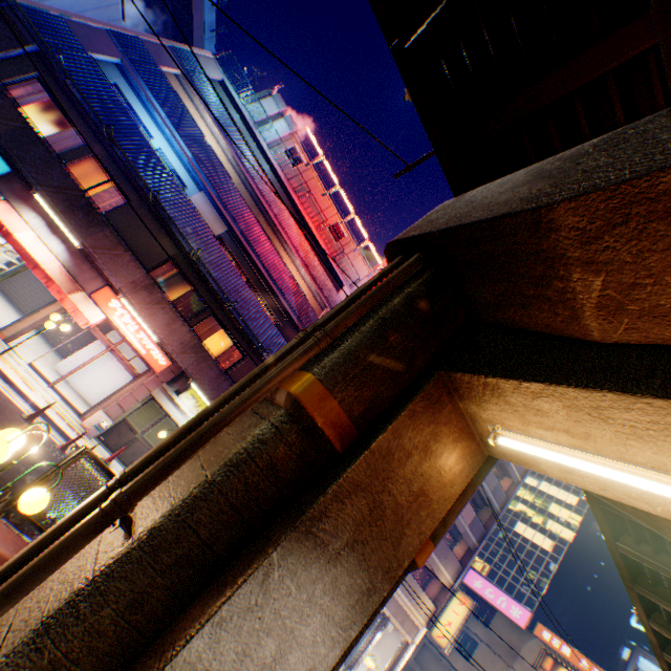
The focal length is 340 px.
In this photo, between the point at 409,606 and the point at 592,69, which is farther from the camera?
the point at 409,606

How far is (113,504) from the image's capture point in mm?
3150

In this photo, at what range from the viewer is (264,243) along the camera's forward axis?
18750 millimetres

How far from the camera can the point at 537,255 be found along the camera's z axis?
3.20 meters

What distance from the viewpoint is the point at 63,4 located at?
14.7 metres

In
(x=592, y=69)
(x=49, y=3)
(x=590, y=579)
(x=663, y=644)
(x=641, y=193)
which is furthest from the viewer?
(x=590, y=579)

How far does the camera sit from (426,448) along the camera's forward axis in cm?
410

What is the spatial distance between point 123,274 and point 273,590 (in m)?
13.5

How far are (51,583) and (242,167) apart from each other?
67.2 feet

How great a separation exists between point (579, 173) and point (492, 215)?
774 millimetres

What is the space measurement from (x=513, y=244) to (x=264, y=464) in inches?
134

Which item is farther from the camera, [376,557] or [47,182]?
[47,182]

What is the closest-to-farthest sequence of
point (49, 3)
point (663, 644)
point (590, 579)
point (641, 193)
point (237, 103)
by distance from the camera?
point (641, 193) → point (663, 644) → point (49, 3) → point (237, 103) → point (590, 579)

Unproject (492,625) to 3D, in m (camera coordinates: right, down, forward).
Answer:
(13.30, 24.60, 28.47)

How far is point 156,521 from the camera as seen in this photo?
3.19 meters

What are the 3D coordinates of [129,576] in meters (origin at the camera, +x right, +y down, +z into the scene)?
(-1.82, 2.12, 2.96)

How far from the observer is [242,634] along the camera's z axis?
302 cm

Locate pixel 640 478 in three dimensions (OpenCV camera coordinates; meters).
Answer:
(2.64, 1.24, 2.91)

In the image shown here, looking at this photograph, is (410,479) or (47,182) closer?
(410,479)

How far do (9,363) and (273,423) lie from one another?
521 inches

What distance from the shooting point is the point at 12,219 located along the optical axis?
12.2 metres

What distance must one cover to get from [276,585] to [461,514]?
24796 millimetres

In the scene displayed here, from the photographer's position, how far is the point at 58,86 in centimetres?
1316
